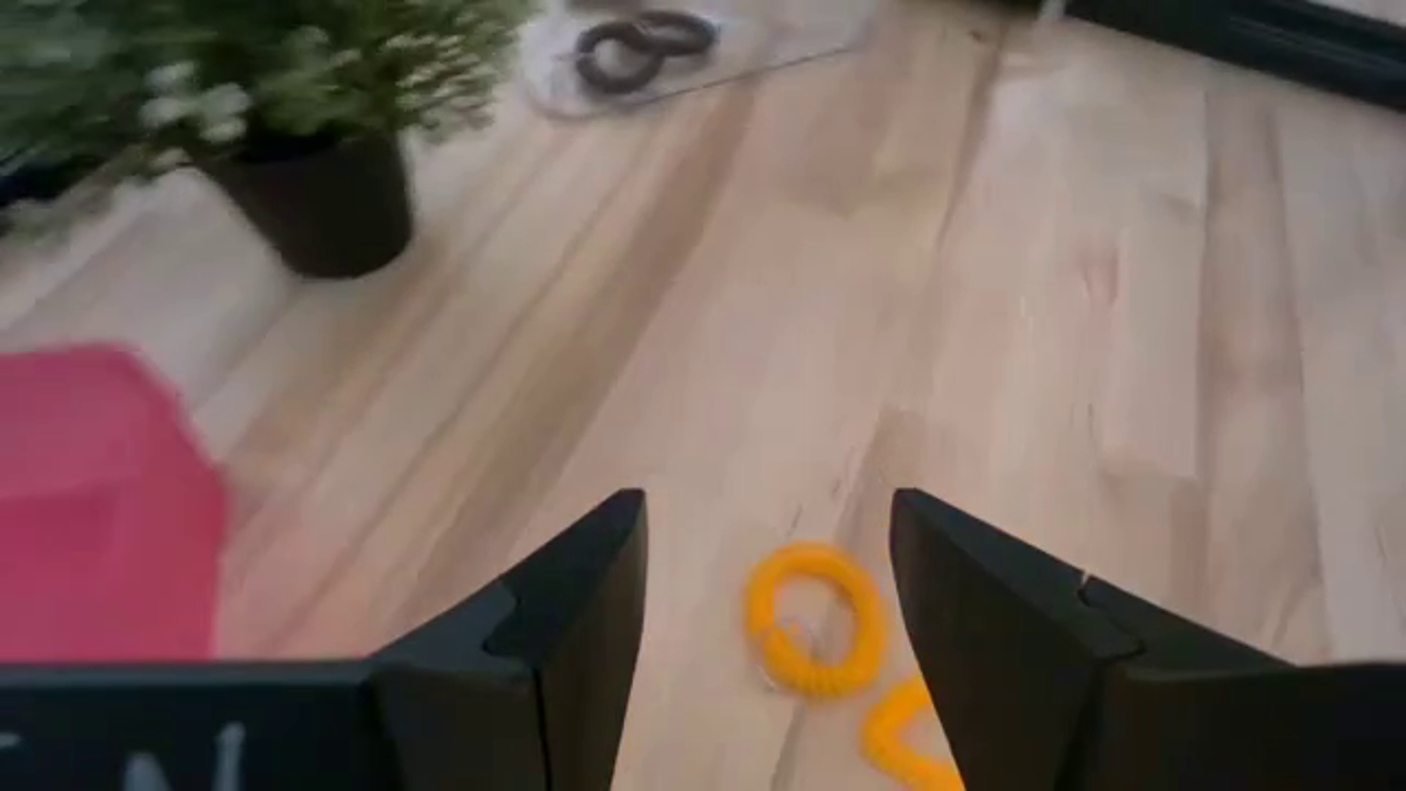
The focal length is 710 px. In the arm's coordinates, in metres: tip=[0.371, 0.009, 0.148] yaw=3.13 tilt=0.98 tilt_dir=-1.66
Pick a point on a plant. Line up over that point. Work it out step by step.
Plant: at (148, 84)
Where the gripper would land: (686, 741)
Error right in the image ≈ -0.154 m
Error up in the image ≈ 0.126 m
Image right, in the arm's axes = (cos(yaw), sin(yaw)) = (cos(3.13), sin(3.13)) = (-1.000, 0.012)
Image up, in the arm's axes = (-sin(yaw), cos(yaw)) = (-0.012, -1.000)
Move = error right × image right + error up × image up = -0.154 × (-1.000, 0.012) + 0.126 × (-0.012, -1.000) = (0.152, -0.128) m
New position = tip + move = (0.371, 0.009) + (0.152, -0.128) = (0.523, -0.119) m
Length of the move = √(0.152² + (-0.128)²) = 0.199 m
Lined up before the move (within 0.02 m)? 0.199 ≥ 0.02, so no
